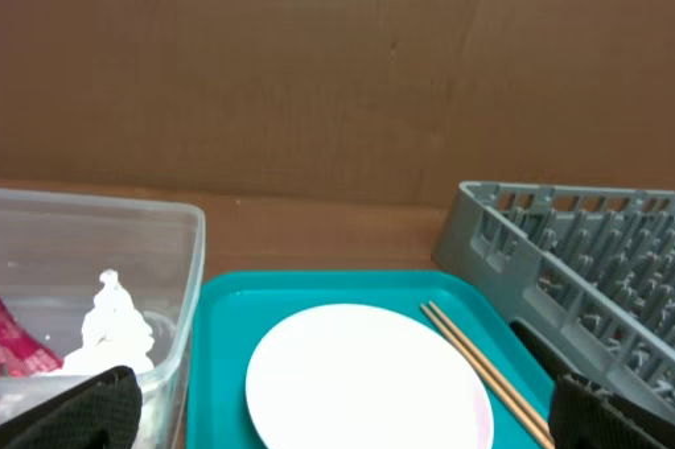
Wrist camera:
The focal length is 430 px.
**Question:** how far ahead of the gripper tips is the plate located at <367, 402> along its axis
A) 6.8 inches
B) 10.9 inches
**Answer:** A) 6.8 inches

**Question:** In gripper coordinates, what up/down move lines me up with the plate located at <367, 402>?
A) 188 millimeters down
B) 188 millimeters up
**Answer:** A) 188 millimeters down

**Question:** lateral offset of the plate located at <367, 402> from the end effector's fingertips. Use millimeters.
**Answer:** 17 millimeters right

